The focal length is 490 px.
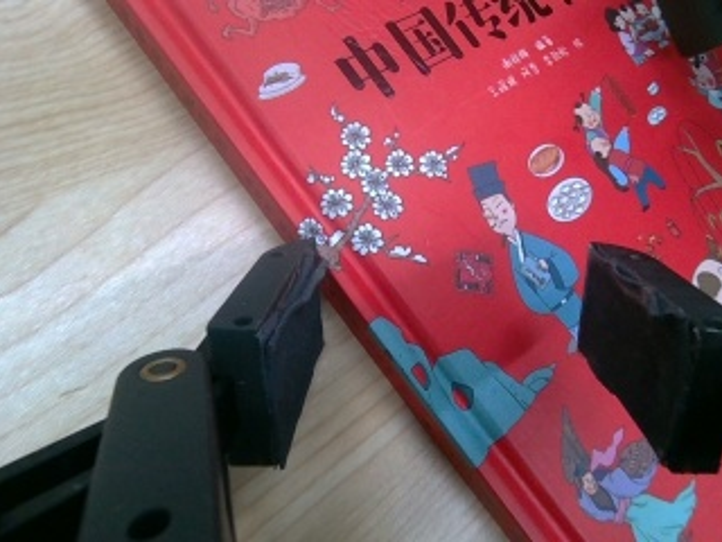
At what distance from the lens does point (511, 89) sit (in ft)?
0.36

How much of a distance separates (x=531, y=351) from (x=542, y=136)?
5.0 cm

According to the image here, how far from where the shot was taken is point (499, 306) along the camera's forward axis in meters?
0.09

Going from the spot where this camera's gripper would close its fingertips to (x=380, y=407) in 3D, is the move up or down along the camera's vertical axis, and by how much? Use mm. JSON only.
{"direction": "down", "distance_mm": 28}

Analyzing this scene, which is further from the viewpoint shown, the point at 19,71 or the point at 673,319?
the point at 19,71

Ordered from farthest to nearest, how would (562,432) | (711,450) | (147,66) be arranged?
(147,66), (562,432), (711,450)

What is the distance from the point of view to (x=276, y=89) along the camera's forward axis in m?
0.09

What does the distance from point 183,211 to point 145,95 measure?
28mm

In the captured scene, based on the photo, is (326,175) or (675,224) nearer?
(326,175)

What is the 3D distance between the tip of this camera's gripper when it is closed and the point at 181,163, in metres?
0.06

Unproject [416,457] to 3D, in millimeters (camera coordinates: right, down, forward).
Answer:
(12, 41, 107)

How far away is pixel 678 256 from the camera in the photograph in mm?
114

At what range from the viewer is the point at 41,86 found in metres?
0.11

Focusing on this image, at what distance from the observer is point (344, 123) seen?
0.09 metres

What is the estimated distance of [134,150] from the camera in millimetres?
109

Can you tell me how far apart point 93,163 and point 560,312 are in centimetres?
10.0

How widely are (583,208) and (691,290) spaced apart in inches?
1.67

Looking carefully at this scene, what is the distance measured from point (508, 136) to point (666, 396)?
0.06 m

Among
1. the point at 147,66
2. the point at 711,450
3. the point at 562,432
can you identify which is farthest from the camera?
the point at 147,66

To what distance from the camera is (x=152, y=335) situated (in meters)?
0.10

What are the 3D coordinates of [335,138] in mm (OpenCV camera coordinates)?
(-5, -25, 93)

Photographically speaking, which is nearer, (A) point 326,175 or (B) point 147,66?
(A) point 326,175

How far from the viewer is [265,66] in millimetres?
94

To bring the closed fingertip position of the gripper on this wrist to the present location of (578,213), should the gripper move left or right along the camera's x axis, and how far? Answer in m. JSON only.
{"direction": "right", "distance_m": 0.029}

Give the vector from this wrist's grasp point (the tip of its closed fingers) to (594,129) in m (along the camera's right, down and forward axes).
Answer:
(0.038, -0.037, 0.006)

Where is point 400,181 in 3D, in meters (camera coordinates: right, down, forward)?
(0.008, -0.017, 0.094)

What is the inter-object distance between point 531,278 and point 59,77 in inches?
4.21
